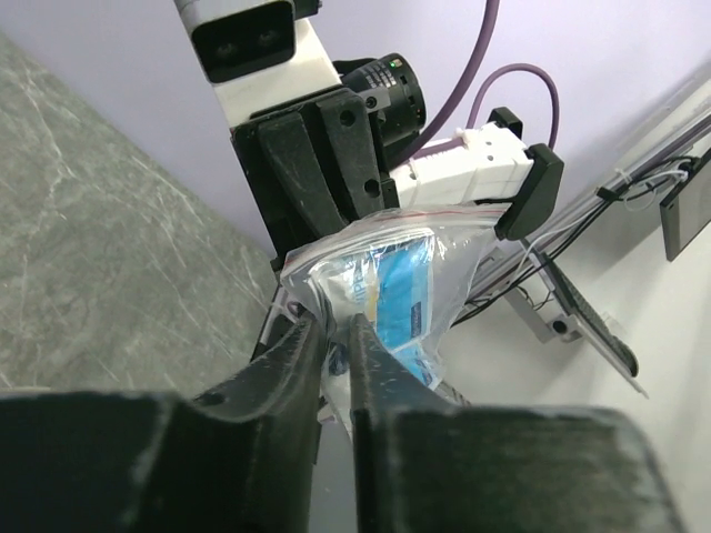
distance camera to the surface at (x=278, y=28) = 17.7 cm
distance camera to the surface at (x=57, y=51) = 68.5 cm
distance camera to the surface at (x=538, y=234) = 74.8 cm
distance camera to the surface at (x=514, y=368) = 103.4 cm
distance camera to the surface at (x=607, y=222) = 89.5 cm
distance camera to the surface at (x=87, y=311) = 43.7 cm
